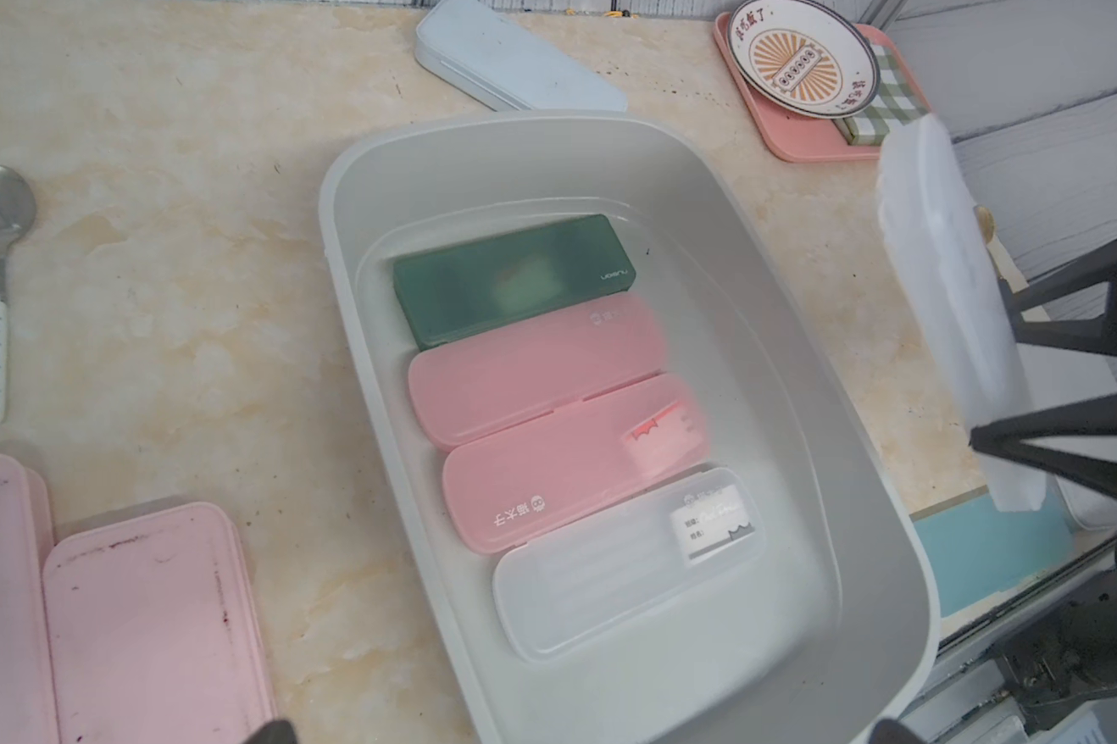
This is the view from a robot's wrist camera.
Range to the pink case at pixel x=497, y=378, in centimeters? approximately 41.6 cm
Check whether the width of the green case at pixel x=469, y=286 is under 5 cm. no
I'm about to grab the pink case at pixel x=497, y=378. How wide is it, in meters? approximately 0.069 m
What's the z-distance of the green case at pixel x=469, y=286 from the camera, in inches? approximately 17.0 in
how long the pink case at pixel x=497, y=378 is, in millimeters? approximately 209 mm
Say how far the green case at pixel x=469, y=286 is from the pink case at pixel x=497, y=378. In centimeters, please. approximately 7.2 cm
